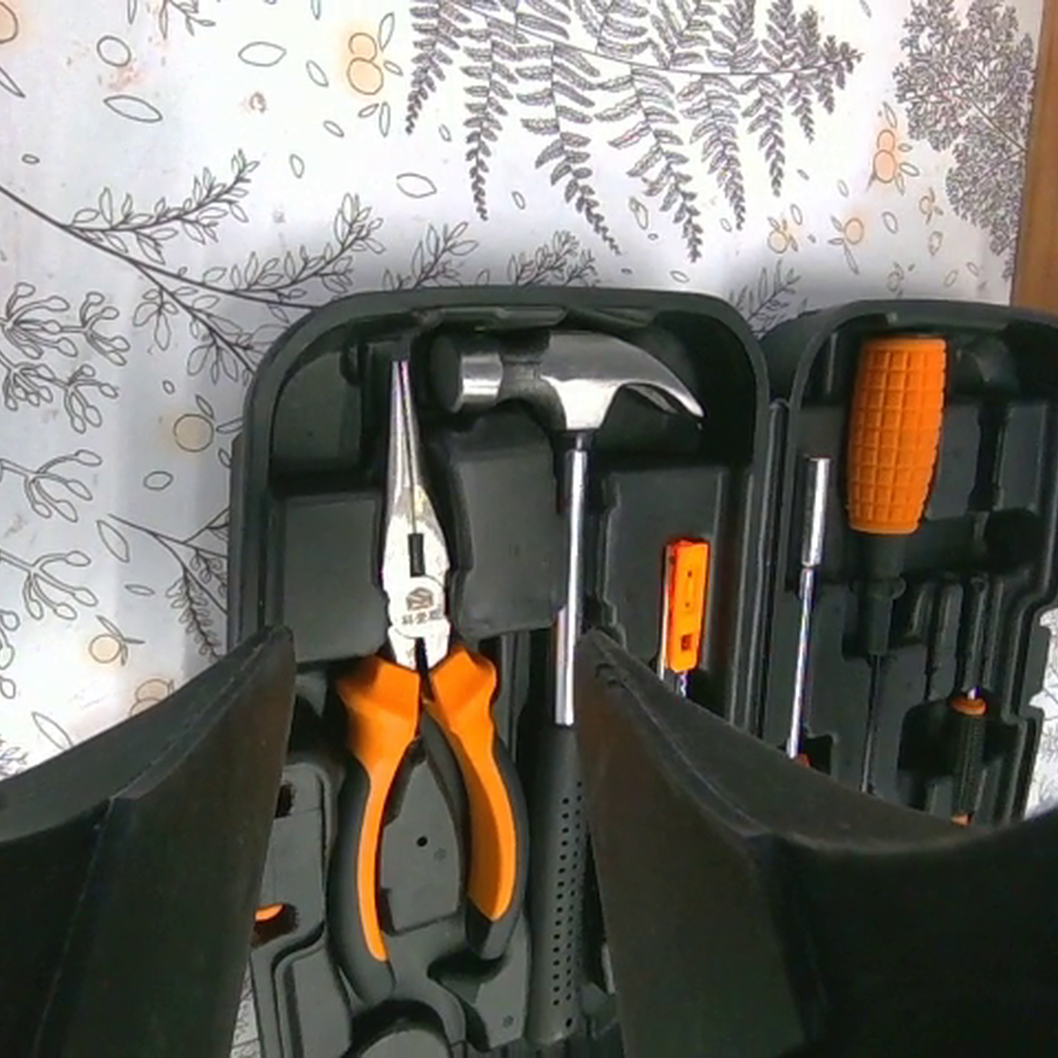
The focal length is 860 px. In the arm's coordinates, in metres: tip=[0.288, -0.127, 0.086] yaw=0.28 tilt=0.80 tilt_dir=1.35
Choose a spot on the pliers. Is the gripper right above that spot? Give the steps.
Pliers: at (384, 693)
Where the gripper would land: (335, 585)
Offset right in the image ≈ 0.013 m
Offset up in the image ≈ -0.028 m
Image right, in the arm's axes = (cos(yaw), sin(yaw)) = (cos(0.28), sin(0.28)) = (0.961, 0.276)
Image up, in the arm's axes = (-sin(yaw), cos(yaw)) = (-0.276, 0.961)
Move = offset right · image right + offset up · image up = 0.013 · (0.961, 0.276) + (-0.028) · (-0.276, 0.961) = (0.020, -0.023) m
New position = tip + move = (0.288, -0.127) + (0.020, -0.023) = (0.308, -0.150) m
Distance to move = √(0.020² + (-0.023)²) = 0.030 m
Lined up (within 0.02 m)? 0.030 ≥ 0.02, so no
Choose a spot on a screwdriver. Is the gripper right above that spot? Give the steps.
Screwdriver: at (898, 402)
Where the gripper would land: (335, 585)
Offset right in the image ≈ 0.181 m
Offset up in the image ≈ 0.040 m
Image right, in the arm's axes = (cos(yaw), sin(yaw)) = (cos(0.28), sin(0.28)) = (0.961, 0.276)
Image up, in the arm's axes = (-sin(yaw), cos(yaw)) = (-0.276, 0.961)
Move = offset right · image right + offset up · image up = 0.181 · (0.961, 0.276) + 0.040 · (-0.276, 0.961) = (0.163, 0.088) m
New position = tip + move = (0.288, -0.127) + (0.163, 0.088) = (0.451, -0.039) m
Distance to move = √(0.163² + 0.088²) = 0.185 m
Lined up (within 0.02 m)? 0.185 ≥ 0.02, so no
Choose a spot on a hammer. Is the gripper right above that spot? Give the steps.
Hammer: at (574, 373)
Where the gripper would land: (335, 585)
Offset right in the image ≈ 0.064 m
Offset up in the image ≈ 0.047 m
Image right, in the arm's axes = (cos(yaw), sin(yaw)) = (cos(0.28), sin(0.28)) = (0.961, 0.276)
Image up, in the arm's axes = (-sin(yaw), cos(yaw)) = (-0.276, 0.961)
Move = offset right · image right + offset up · image up = 0.064 · (0.961, 0.276) + 0.047 · (-0.276, 0.961) = (0.049, 0.063) m
New position = tip + move = (0.288, -0.127) + (0.049, 0.063) = (0.337, -0.064) m
Distance to move = √(0.049² + 0.063²) = 0.080 m
Lined up (within 0.02 m)? 0.080 ≥ 0.02, so no
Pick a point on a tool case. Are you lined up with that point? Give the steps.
Tool case: at (673, 479)
Where the gripper would land: (335, 585)
Offset right in the image ≈ 0.095 m
Offset up in the image ≈ 0.019 m
Image right, in the arm's axes = (cos(yaw), sin(yaw)) = (cos(0.28), sin(0.28)) = (0.961, 0.276)
Image up, in the arm's axes = (-sin(yaw), cos(yaw)) = (-0.276, 0.961)
Move = offset right · image right + offset up · image up = 0.095 · (0.961, 0.276) + 0.019 · (-0.276, 0.961) = (0.086, 0.044) m
New position = tip + move = (0.288, -0.127) + (0.086, 0.044) = (0.374, -0.083) m
Distance to move = √(0.086² + 0.044²) = 0.097 m
Lined up (within 0.02 m)? 0.097 ≥ 0.02, so no
